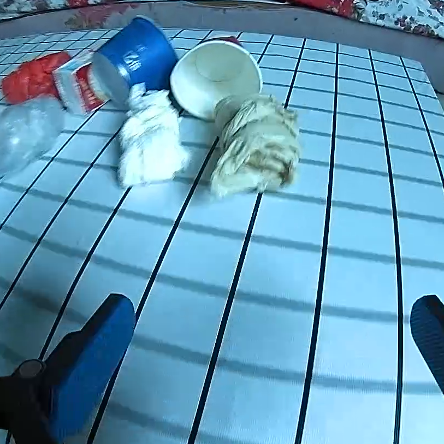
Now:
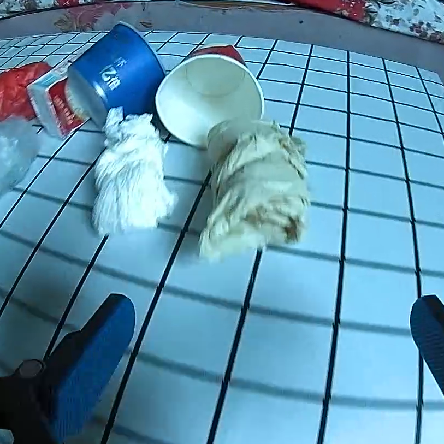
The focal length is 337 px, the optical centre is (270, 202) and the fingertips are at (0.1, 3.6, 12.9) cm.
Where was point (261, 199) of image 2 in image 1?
[260, 146]
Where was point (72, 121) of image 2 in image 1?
[94, 102]
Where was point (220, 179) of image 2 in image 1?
[226, 137]
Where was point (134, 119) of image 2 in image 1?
[154, 94]
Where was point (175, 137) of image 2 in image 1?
[186, 111]
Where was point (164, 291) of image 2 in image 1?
[179, 228]
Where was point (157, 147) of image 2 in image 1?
[174, 114]
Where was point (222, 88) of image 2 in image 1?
[225, 74]
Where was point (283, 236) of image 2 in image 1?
[279, 181]
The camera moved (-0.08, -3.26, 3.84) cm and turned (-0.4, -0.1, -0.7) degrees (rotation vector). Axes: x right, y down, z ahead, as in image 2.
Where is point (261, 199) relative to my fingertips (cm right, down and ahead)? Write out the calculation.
Match in image 1: (260, 146)
Lens distortion: small
With the camera's turn undone = (260, 146) rotated by (0.4, 0.1, 0.7) degrees = (261, 143)
Parallax in y = 143 - 199 = -56 px
Pixels from centre = 143 - 202 = -59 px
Depth = (focal length × move down - pixels from centre × move ahead) / parallax = (337 × (-3.26) - (-59) × 3.84) / (-56) = (-1098.62 - (-226.56)) / (-56) = -872.06 / (-56) = 15.6 cm
Right of the camera = (x - centre x) × depth / focal length = (261 - 270) × 15.6 / 337 = -0.4 cm
Down from the camera = (y - centre y) × depth / focal length = (199 - 202) × 15.6 / 337 = -0.1 cm
From the fingertips = (right, down, depth) - fingertips = (-0.4, -0.1, 15.6) - (0.1, 3.6, 12.9) = (-0.5, -3.7, 2.7) cm
Would the fingertips close on that exact spot? no
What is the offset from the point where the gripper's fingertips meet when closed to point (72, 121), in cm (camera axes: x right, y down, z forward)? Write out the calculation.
Match in image 1: (94, 102)
Lens distortion: too large to triangulate
Depth by eye ≈ 24.3 cm
Right of the camera ≈ -16.7 cm
Down from the camera ≈ -6.8 cm
From the fingertips = (right, down, depth) - fingertips = (-16.7, -6.8, 24.3) - (0.1, 3.6, 12.9) = (-16.8, -10.4, 11.4) cm
Would the fingertips close on that exact spot? no
